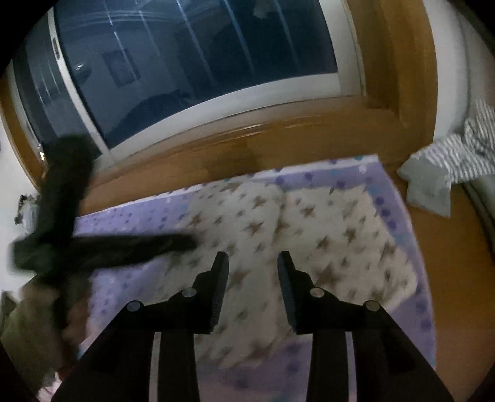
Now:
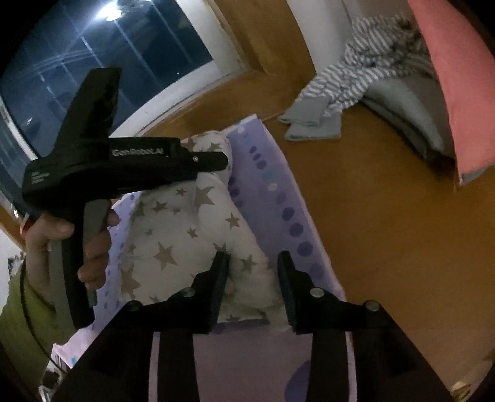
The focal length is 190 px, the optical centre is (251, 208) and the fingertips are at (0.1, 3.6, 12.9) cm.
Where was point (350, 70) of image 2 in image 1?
[466, 151]
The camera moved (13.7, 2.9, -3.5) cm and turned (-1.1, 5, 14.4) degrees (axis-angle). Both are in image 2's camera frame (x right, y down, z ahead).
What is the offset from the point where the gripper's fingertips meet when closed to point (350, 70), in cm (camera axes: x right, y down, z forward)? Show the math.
Match in image 1: (466, 151)
Lens distortion: too large to triangulate
Depth ≈ 17.4 cm
Right of the camera ≈ 12.9 cm
Down from the camera ≈ -18.0 cm
Offset = (right, down, depth) - fingertips = (12.9, -18.0, 17.4) - (0.1, 3.6, 12.9) = (12.8, -21.6, 4.5) cm
Is that point where the fingertips would close? no
